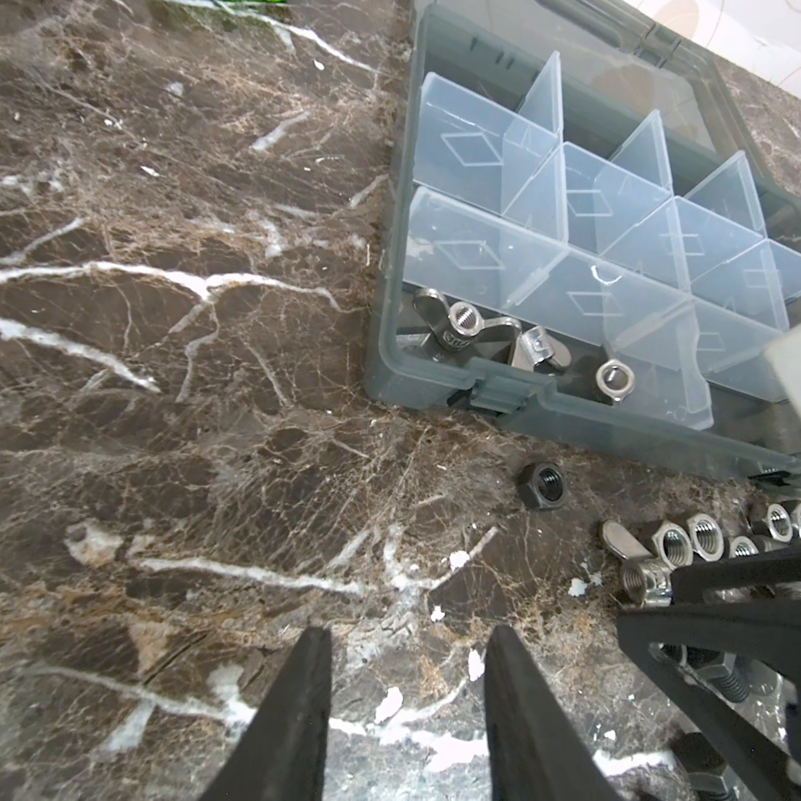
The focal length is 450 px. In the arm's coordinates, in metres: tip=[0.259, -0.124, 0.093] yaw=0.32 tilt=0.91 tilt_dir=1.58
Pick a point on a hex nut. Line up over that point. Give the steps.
Hex nut: at (702, 526)
Spot straight below the gripper: (318, 631)
Offset right in the image ≈ 0.205 m
Offset up in the image ≈ 0.042 m
Image right, in the arm's axes = (cos(yaw), sin(yaw)) = (cos(0.32), sin(0.32)) = (0.949, 0.315)
Image up, in the arm's axes = (-sin(yaw), cos(yaw)) = (-0.315, 0.949)
Move = offset right * image right + offset up * image up = 0.205 * (0.949, 0.315) + 0.042 * (-0.315, 0.949) = (0.181, 0.104) m
Goal = tip + move = (0.259, -0.124) + (0.181, 0.104) = (0.440, -0.020) m
Length of the move = sqrt(0.181^2 + 0.104^2) = 0.209 m
Lined up before moving (within 0.02 m)? 0.209 >= 0.02, so no
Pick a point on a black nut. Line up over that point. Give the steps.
Black nut: at (542, 488)
Spot straight below the gripper: (318, 631)
Offset right in the image ≈ 0.106 m
Offset up in the image ≈ 0.056 m
Image right, in the arm's axes = (cos(yaw), sin(yaw)) = (cos(0.32), sin(0.32)) = (0.949, 0.315)
Image up, in the arm's axes = (-sin(yaw), cos(yaw)) = (-0.315, 0.949)
Move = offset right * image right + offset up * image up = 0.106 * (0.949, 0.315) + 0.056 * (-0.315, 0.949) = (0.083, 0.087) m
Goal = tip + move = (0.259, -0.124) + (0.083, 0.087) = (0.342, -0.037) m
Length of the move = sqrt(0.083^2 + 0.087^2) = 0.120 m
Lined up before moving (within 0.02 m)? 0.120 >= 0.02, so no
